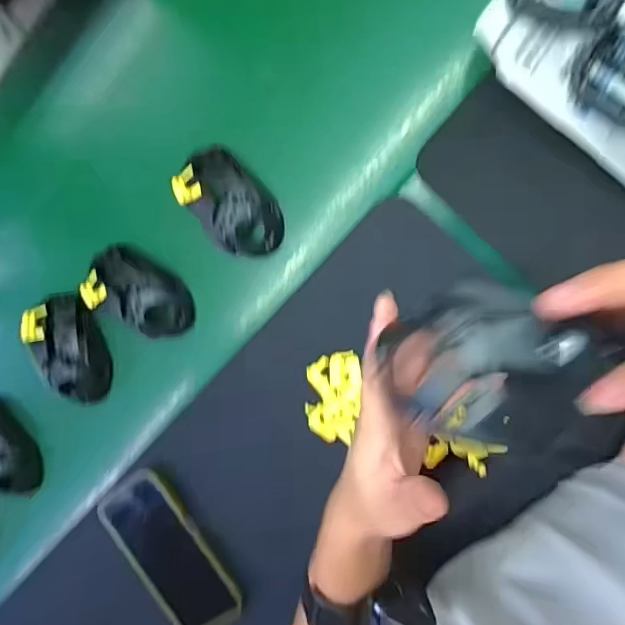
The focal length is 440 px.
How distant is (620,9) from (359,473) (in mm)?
395

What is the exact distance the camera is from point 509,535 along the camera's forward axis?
0.349 meters

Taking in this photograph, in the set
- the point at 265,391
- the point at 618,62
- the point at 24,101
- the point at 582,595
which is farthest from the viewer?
the point at 24,101

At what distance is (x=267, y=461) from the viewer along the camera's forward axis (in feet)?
1.456

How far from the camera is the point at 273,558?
1.533 feet

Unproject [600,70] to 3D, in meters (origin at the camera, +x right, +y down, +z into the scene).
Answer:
(0.231, -0.194, 0.314)

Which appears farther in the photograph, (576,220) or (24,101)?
(24,101)

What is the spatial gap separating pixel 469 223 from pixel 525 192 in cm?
5.1

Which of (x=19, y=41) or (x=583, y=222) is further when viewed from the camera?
(x=19, y=41)

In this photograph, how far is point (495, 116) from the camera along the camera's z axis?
0.329 metres

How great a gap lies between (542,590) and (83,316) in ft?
1.479

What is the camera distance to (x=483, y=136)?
0.338 m

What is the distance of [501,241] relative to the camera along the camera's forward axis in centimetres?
35.9

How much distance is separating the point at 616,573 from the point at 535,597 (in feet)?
0.164

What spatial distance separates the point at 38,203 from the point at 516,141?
1.828 ft

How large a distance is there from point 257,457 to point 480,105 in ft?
1.213

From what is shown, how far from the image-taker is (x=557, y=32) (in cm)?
31.6

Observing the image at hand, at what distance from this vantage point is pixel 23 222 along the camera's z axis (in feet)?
1.926

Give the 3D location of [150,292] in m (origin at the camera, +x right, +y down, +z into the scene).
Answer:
(-0.151, -0.022, 0.443)

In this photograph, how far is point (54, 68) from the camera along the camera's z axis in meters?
0.503

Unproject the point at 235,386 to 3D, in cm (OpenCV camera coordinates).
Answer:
(-6.8, 6.5, 43.1)

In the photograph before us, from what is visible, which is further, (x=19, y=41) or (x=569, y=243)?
(x=19, y=41)

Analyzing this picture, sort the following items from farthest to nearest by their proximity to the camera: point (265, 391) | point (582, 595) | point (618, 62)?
point (265, 391), point (618, 62), point (582, 595)
